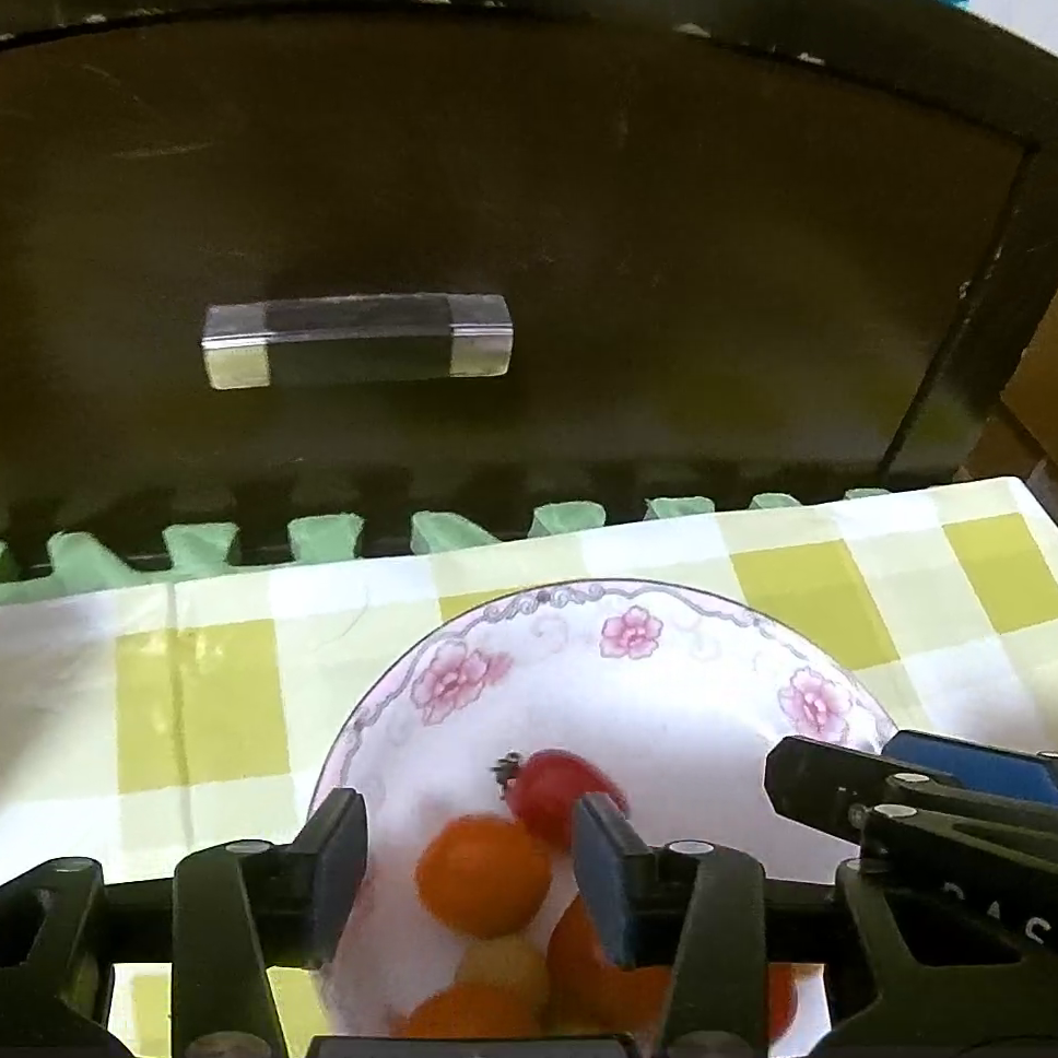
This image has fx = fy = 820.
open gripper how much for the small orange at (485, 868)?
Answer:
1.3 inches
Tell me the distance from the camera to the red tomato at (540, 789).
Answer:
8.4 inches
Which would the camera see as farther away: the small orange at (485, 868) or the flowered white plate?
Answer:
the flowered white plate
